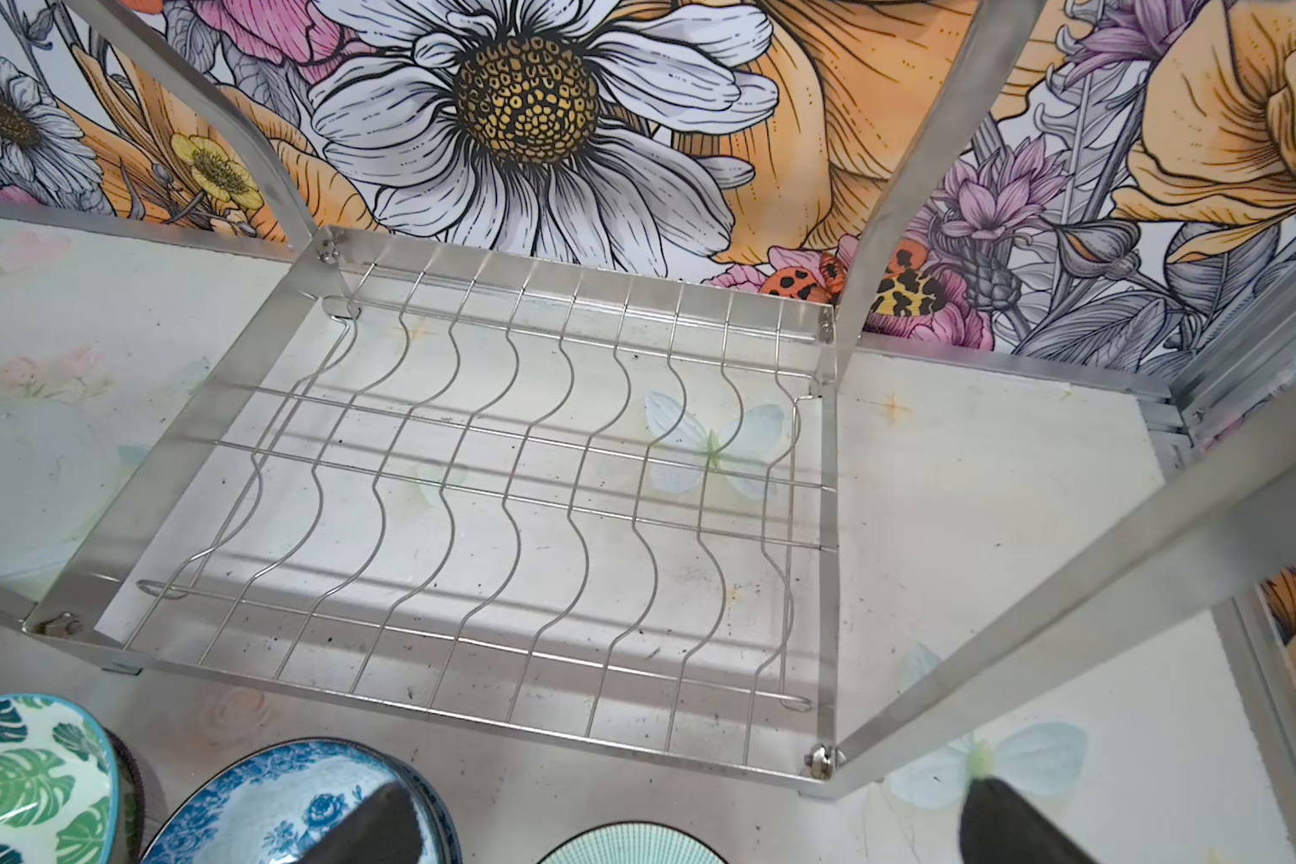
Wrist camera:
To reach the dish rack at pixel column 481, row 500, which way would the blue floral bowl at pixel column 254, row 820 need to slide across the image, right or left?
Right.
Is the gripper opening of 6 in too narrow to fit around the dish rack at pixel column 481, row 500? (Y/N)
Y.
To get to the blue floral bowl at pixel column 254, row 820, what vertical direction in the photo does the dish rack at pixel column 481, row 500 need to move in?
Down.
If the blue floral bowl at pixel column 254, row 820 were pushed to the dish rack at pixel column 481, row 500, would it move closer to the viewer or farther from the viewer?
Farther.
